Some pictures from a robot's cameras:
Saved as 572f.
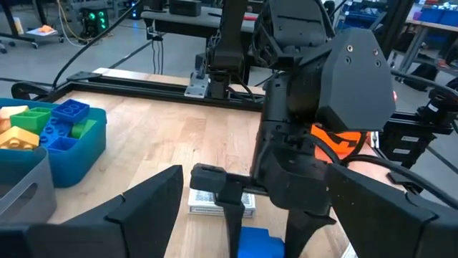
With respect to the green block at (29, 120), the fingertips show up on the right side of the frame.
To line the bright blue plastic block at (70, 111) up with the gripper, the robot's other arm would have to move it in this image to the right.
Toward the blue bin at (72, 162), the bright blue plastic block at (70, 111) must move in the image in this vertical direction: down.
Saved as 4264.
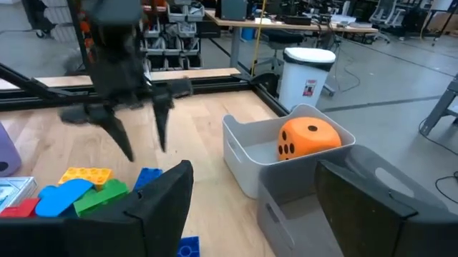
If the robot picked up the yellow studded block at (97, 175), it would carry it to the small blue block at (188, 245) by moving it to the right in the frame.
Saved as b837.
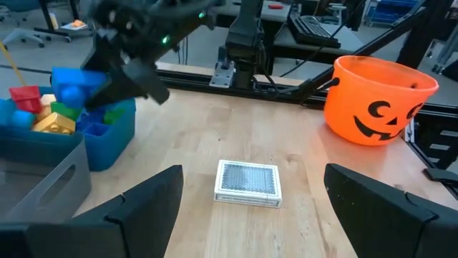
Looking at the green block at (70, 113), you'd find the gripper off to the right in this shot.
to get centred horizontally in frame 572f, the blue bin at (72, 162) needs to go right.
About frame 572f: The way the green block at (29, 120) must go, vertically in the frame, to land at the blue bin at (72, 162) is down.
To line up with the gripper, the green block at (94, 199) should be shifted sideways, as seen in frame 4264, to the right.
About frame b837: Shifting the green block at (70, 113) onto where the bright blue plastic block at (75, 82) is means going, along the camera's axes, 36 mm right, 37 mm up and 42 mm back.
